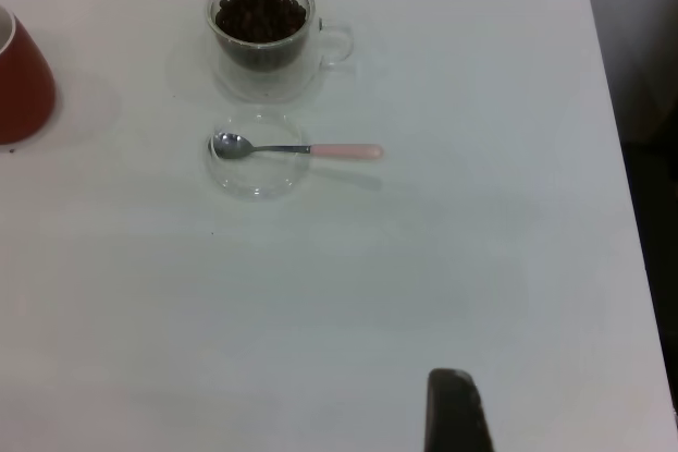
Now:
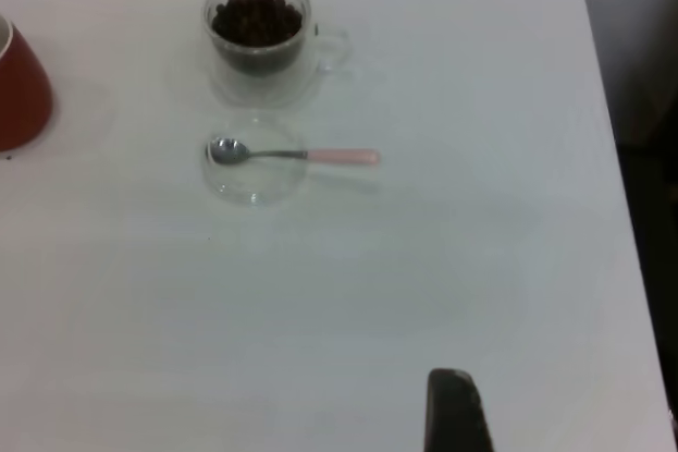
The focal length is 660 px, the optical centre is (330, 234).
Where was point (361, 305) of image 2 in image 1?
[364, 301]
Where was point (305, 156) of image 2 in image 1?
[308, 151]
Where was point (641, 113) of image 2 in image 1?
[645, 111]
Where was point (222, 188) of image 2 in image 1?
[225, 183]
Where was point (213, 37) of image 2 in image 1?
[217, 32]
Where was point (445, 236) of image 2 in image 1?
[448, 232]
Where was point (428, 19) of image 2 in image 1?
[432, 14]
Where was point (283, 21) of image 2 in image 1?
[287, 16]
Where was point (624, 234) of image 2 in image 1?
[628, 231]
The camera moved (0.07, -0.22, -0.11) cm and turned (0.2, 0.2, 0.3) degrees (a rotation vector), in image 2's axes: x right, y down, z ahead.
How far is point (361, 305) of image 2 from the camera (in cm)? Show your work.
Match in image 1: (364, 301)
Lens distortion: small
Without the rotation = (364, 301) rotated by (-0.2, -0.2, -0.3) degrees = (362, 303)
Shift in y = 303 − 305 = -2 px, too small to triangulate
Depth by eye ≈ 49.1 cm
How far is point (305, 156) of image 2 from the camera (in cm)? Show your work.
Match in image 1: (308, 151)
Lens distortion: small
Without the rotation = (308, 151) rotated by (-0.2, -0.2, -0.3) degrees = (305, 153)
Shift in y = 153 − 156 = -3 px, too small to triangulate
Depth by eye ≈ 55.1 cm
